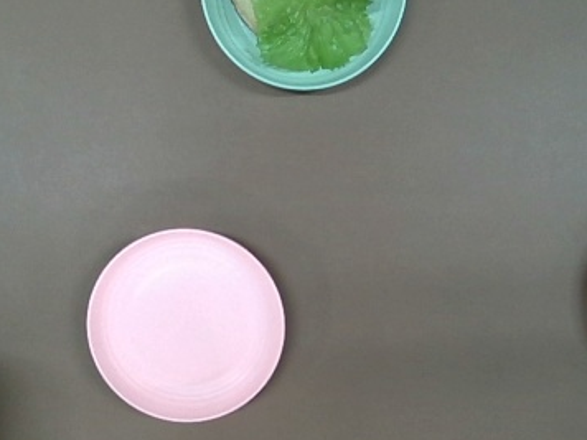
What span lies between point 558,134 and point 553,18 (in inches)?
4.51

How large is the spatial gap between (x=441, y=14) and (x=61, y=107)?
391mm

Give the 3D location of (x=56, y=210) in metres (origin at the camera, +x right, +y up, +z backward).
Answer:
(-0.242, 0.010, -0.641)

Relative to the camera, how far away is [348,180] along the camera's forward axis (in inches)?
26.12

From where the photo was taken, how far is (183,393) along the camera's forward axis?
64.1 centimetres

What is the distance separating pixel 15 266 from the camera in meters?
0.64

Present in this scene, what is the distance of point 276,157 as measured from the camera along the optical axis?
2.158 ft

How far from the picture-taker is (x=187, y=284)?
646mm

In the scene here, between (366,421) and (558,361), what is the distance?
21.2 cm

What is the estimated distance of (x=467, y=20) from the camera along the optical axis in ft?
2.20

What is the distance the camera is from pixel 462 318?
0.67m

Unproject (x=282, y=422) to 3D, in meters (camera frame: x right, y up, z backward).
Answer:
(-0.012, -0.215, -0.662)

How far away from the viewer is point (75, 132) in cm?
64.2

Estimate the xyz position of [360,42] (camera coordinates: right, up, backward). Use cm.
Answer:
(6.4, 17.2, -64.6)

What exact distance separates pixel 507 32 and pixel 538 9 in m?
0.04

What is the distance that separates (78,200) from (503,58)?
453 mm

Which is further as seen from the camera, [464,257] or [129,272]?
[464,257]

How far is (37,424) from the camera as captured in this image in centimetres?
64.2

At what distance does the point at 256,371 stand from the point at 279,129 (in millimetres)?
246
